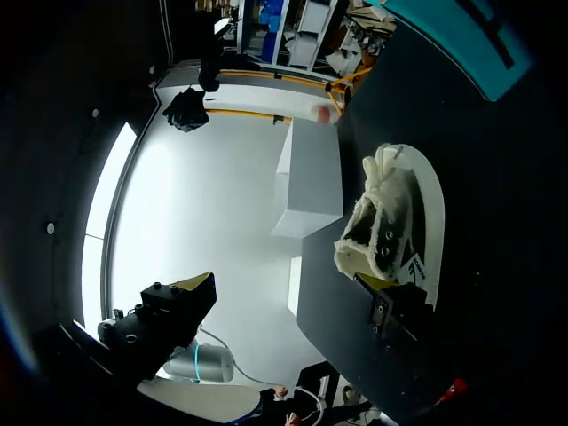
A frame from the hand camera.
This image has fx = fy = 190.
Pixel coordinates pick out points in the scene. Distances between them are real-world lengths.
**Question:** How far is point (296, 326) located from point (292, 50)? Tell me briefly.
**Answer:** Best guess: 2.76 m.

**Question:** Work out which of point (359, 229) and point (296, 326) is closer to the camera. Tell me briefly.
**Answer:** Point (359, 229) is in front.

**Question:** As seen in the photo, which lies farther from the camera: point (334, 310) or point (201, 267)? Tell me briefly.
**Answer:** Point (201, 267) is deeper.

**Question:** I'm trying to tell which is farther from the camera, point (175, 266) or point (279, 154). Tell me briefly.
**Answer:** point (279, 154)

**Question:** Length of the straight line joining point (359, 229) and point (334, 310)? Tell me briefly.
**Answer:** Straight line: 0.32 m.

**Question:** Please report the distance between the lens and point (292, 50). Tell me briefly.
**Answer:** It's about 1.45 m away.

